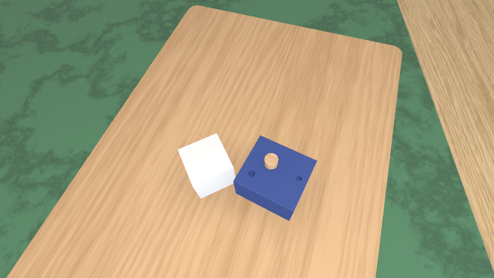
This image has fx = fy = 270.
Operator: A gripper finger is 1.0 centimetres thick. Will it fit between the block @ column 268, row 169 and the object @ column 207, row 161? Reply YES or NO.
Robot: NO
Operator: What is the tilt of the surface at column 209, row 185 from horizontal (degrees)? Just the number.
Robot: 90
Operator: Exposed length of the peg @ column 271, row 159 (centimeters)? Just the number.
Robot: 0.9
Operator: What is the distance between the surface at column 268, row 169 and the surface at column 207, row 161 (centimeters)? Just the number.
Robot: 6.2
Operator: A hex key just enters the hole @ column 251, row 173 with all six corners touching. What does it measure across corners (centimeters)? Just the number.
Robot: 0.7
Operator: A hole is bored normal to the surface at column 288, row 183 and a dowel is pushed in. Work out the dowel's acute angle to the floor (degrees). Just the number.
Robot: 90
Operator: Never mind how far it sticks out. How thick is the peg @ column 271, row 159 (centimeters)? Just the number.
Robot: 1.4
